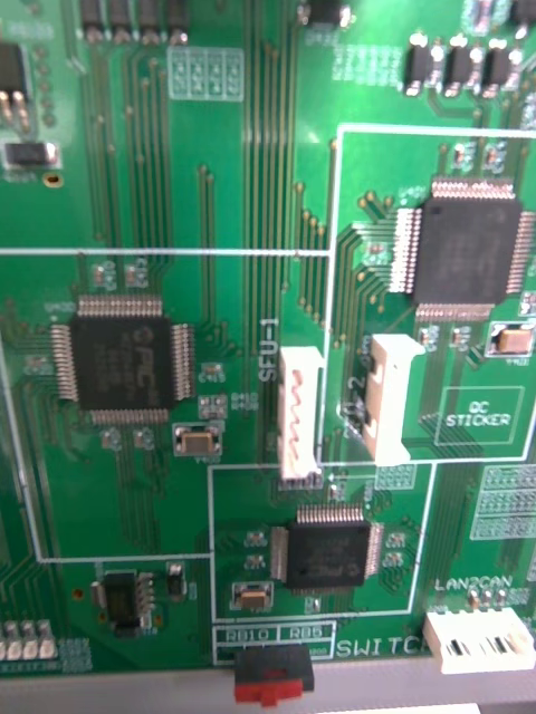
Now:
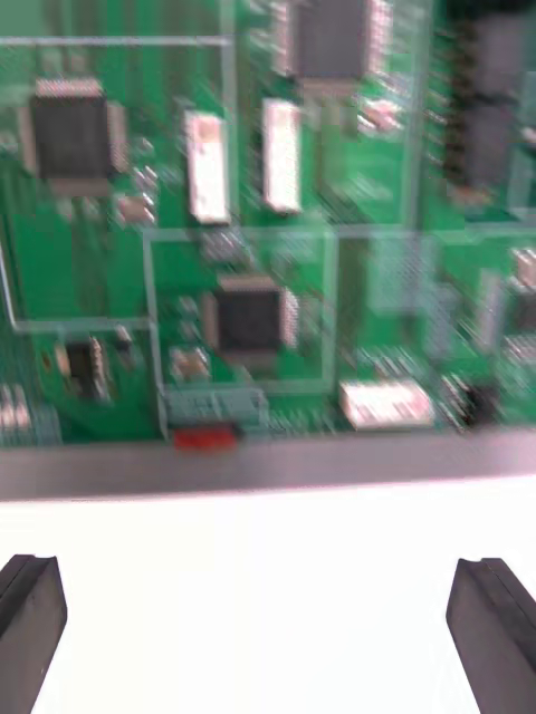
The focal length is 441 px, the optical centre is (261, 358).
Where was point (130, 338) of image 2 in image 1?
[182, 572]
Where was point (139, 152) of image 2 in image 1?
[207, 378]
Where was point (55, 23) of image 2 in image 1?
[110, 233]
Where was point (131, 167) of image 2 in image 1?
[196, 395]
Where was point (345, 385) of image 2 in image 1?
[433, 616]
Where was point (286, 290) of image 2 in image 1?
[374, 522]
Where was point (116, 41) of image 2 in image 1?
[186, 253]
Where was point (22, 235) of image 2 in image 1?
[54, 467]
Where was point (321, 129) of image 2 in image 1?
[436, 351]
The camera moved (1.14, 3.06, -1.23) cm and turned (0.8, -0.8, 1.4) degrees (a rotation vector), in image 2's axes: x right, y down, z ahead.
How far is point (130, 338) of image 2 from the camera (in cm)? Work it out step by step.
Match in image 1: (182, 572)
Lens distortion: small
Corrected for the turn = (182, 572) rotated by (-0.8, 0.8, -1.4) degrees = (193, 581)
Parallax in y = 581 − 338 = 243 px
Pixels from centre = 581 − 358 = 223 px
Depth = (focal length × move down − pixels from centre × move ahead) ÷ parallax = (441 × 3.06 − 223 × (-1.23)) ÷ 243 = (1349.46 − (-274.29)) ÷ 243 = 1623.75 ÷ 243 = 6.7 cm
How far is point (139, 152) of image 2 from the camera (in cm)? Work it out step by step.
Match in image 1: (207, 378)
Lens distortion: small
Corrected for the turn = (207, 378) rotated by (-0.8, 0.8, -1.4) degrees = (214, 385)
Parallax in y = 385 − 152 = 233 px
Pixels from centre = 385 − 358 = 27 px
Depth = (focal length × move down − pixels from centre × move ahead) ÷ parallax = (441 × 3.06 − 27 × (-1.23)) ÷ 233 = (1349.46 − (-33.21)) ÷ 233 = 1382.67 ÷ 233 = 5.9 cm
